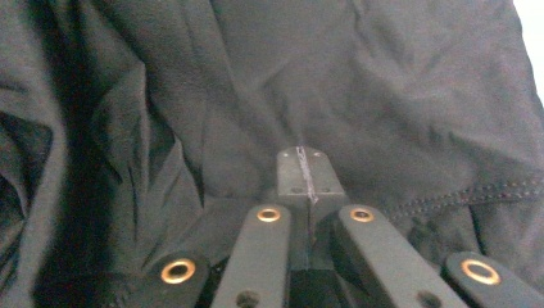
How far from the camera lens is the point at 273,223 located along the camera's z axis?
69mm

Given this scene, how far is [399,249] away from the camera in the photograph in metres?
0.06

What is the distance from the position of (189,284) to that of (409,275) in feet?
0.14

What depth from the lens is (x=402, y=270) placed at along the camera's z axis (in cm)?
5.5

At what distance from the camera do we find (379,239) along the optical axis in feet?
0.21

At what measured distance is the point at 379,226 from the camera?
0.07 meters

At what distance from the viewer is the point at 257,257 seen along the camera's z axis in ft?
0.19

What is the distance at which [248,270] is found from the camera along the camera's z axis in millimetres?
56

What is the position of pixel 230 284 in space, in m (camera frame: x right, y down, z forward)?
(-0.008, 0.024, 0.052)

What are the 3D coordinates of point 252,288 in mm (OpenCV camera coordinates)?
(-4, 25, 52)

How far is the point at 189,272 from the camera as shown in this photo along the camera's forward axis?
0.06 m

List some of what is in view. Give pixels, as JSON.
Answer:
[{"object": "black fabric garment", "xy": [398, 102]}]

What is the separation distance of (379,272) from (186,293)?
3.8 centimetres
